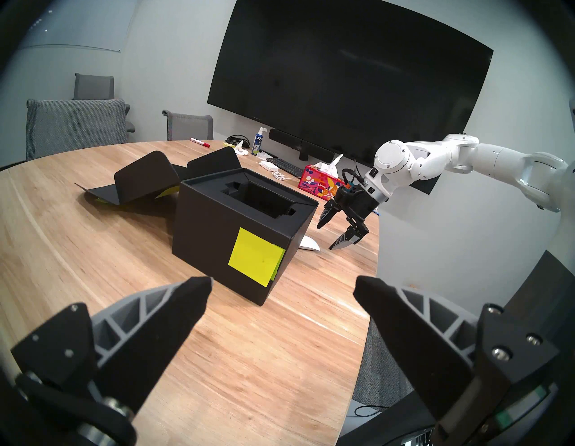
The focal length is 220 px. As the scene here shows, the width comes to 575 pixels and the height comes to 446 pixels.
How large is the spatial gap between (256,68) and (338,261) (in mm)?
1400

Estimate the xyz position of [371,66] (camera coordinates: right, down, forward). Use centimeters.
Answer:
(49.5, -89.4, 114.2)

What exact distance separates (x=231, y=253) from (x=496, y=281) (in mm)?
1958

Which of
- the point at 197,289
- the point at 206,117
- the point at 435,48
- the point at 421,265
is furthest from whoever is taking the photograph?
the point at 421,265

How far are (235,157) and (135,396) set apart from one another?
537 mm

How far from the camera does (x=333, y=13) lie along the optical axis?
1.10 meters

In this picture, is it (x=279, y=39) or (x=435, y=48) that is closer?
(x=435, y=48)

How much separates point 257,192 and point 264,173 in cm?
69.4

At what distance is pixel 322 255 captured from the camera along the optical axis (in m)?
0.62

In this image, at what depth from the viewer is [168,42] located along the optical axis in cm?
158.9

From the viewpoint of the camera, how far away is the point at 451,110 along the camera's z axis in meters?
1.05

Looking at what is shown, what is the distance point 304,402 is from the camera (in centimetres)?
26.5

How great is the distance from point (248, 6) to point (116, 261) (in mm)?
1768

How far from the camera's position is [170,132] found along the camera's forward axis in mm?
1143

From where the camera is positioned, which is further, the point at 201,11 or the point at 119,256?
the point at 201,11

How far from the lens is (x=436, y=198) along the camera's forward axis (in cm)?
133.2

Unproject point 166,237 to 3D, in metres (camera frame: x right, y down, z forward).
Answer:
(-0.256, 0.035, 0.451)

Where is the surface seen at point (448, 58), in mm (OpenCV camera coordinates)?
(901, -903, 970)

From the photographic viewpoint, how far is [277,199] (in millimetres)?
484

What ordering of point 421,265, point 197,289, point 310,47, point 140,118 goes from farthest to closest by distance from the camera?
point 140,118 > point 421,265 > point 310,47 > point 197,289

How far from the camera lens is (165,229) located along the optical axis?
47.5 cm

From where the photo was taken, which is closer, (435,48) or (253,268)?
(253,268)

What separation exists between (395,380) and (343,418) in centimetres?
132.1
